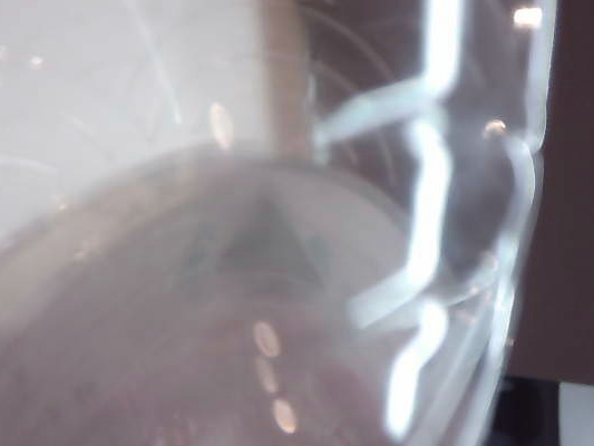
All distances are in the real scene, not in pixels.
Q1. What distance is there between the spot at (570, 273) and the spot at (586, 0)?
A1. Around 21.8 centimetres

Q2. Tell me if the spot at (560, 81) is beyond 20 centimetres from the camera. (Y/N)
A2. Y

Q3. How far is the spot at (583, 88) from where the picture was taken?
A3. Around 39.8 centimetres

Q4. Tell me which of the spot at (552, 312) and the spot at (586, 0) sits nearer to the lens.
A4. The spot at (586, 0)

Q5. distance from camera to the spot at (108, 114)?
A5. Around 33.7 centimetres

Q6. Camera distance of the spot at (557, 296)?
A6. Around 44.5 centimetres

Q7. Distance of the spot at (570, 273) from the lens?
A7. Around 43.5 centimetres

